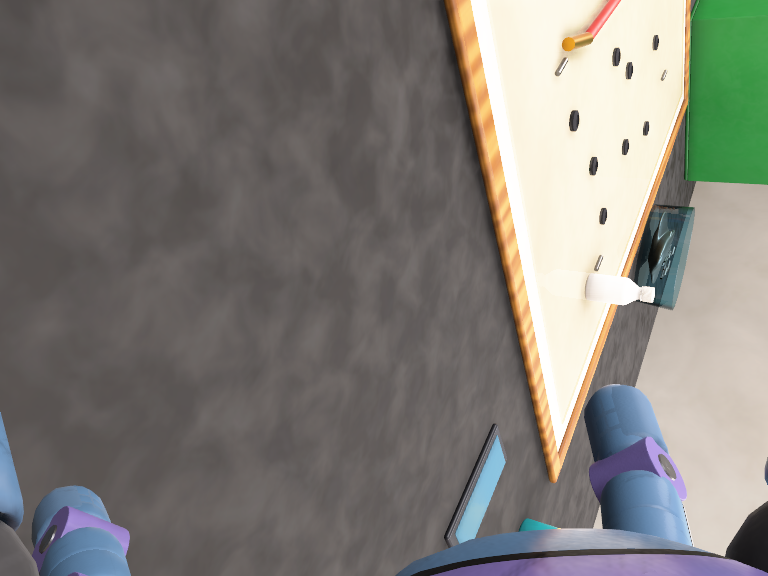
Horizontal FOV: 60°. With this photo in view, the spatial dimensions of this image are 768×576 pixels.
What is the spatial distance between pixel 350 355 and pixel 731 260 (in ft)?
9.868

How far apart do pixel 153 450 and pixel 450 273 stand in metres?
0.396

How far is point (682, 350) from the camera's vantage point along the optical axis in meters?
2.811

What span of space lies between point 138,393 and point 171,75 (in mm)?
178

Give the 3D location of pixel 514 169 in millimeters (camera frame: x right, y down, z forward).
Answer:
(156, -142, 799)

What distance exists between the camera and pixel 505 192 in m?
0.767

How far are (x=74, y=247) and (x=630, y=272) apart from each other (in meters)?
1.425

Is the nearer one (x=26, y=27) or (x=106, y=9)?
(x=26, y=27)

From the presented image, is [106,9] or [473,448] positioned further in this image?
[473,448]

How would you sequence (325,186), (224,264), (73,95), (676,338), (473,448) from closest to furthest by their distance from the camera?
(73,95) < (224,264) < (325,186) < (473,448) < (676,338)

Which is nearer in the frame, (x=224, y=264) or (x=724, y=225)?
(x=224, y=264)

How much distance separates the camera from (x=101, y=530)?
189mm

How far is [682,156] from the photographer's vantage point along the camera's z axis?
200.1 cm

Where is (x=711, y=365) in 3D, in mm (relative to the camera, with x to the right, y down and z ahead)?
(1333, 315, 2721)

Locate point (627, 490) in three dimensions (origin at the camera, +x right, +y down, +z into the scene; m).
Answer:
(0.066, 0.055, 0.182)

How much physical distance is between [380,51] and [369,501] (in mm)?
401

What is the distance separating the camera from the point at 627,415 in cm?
20.5

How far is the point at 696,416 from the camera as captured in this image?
258.0 centimetres

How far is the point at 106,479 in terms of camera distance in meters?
0.367

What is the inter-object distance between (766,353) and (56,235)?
292.7cm

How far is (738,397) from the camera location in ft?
8.490

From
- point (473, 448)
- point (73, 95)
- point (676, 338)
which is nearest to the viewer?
point (73, 95)

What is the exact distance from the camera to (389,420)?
0.640 metres
